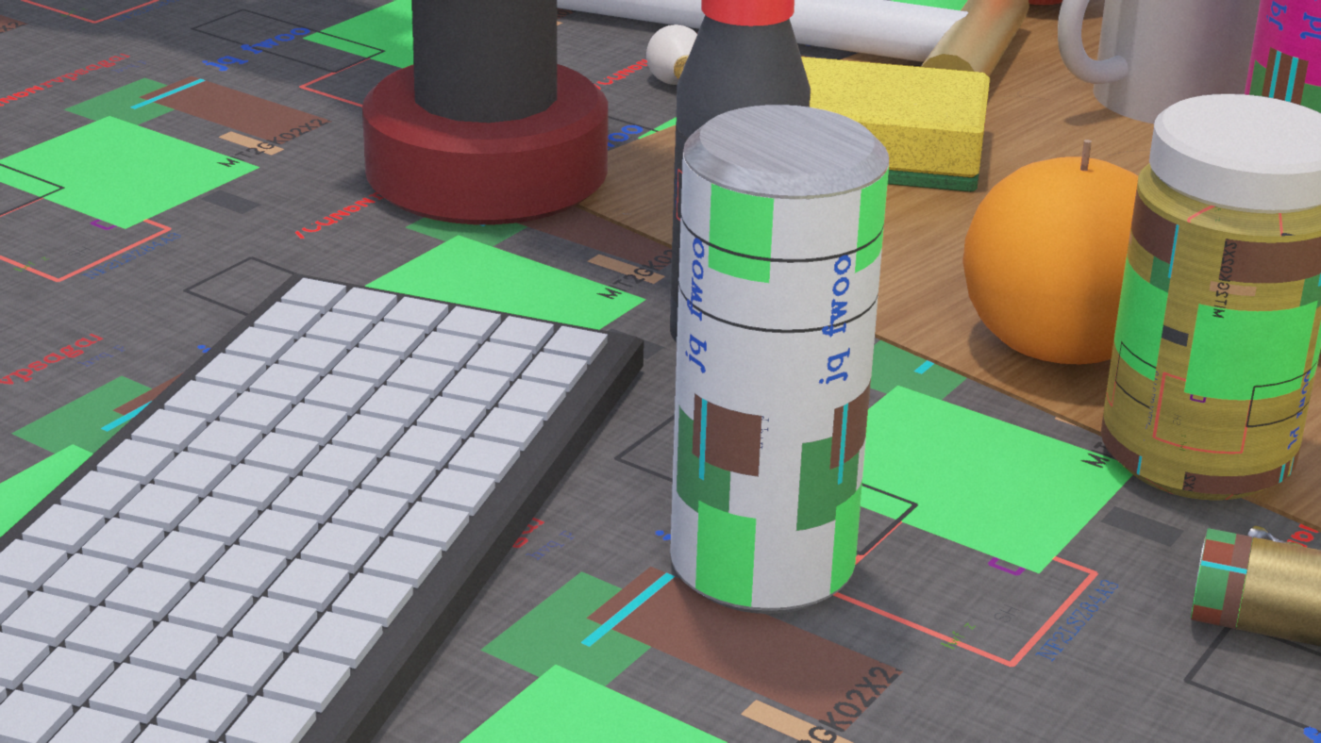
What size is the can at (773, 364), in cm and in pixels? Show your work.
Actual span ≈ 14.0 cm
Edges: (759, 613), (789, 106)
Span in pixels = √((789 - 759)² + (613 - 106)²) = 508 px
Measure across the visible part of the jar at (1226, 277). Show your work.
Actual span ≈ 12.1 cm
Edges: (1194, 498), (1253, 96)
Span in pixels = √((1253 - 1194)² + (498 - 96)²) = 406 px
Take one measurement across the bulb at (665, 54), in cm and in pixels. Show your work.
Actual span ≈ 2.4 cm
Edges: (657, 77), (678, 25)
Span in pixels = √((678 - 657)² + (77 - 25)²) = 56 px
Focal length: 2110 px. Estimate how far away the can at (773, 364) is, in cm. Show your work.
Depth = focal length × actual span / span in pixels = 2110 × 14.0 / 508 = 58.1 cm
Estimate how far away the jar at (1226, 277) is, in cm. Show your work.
Depth = focal length × actual span / span in pixels = 2110 × 12.1 / 406 = 62.9 cm
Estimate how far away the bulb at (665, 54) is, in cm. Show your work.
Depth = focal length × actual span / span in pixels = 2110 × 2.4 / 56 = 90.4 cm
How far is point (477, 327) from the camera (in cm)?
69.7
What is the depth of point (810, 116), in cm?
55.7
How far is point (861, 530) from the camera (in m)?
0.628
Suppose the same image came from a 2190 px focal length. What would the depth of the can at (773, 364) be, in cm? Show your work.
Depth = focal length × actual span / span in pixels = 2190 × 14.0 / 508 = 60.4 cm
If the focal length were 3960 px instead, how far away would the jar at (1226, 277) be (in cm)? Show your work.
Depth = focal length × actual span / span in pixels = 3960 × 12.1 / 406 = 118.0 cm
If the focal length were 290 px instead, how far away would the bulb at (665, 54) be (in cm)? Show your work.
Depth = focal length × actual span / span in pixels = 290 × 2.4 / 56 = 12.4 cm
